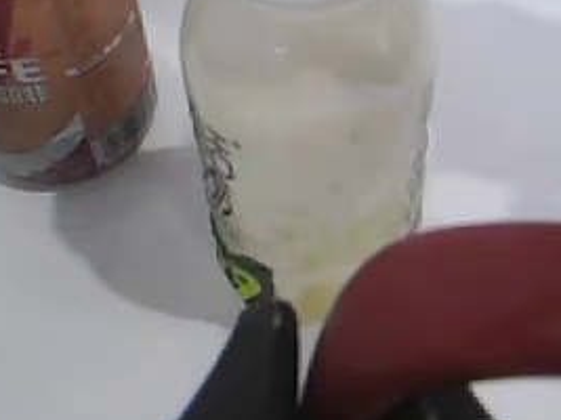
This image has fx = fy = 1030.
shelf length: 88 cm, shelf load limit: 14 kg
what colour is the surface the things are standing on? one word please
white
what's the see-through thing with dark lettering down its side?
it looks like a clear bottle or jar with pale stuff showing through it.
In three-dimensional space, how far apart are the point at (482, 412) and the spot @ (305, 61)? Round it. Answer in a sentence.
As the crow flies, the point at (482, 412) to the spot @ (305, 61) is 11cm.
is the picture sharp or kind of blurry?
it's fairly blurry and low-res, with soft detail all over.
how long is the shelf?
88 cm
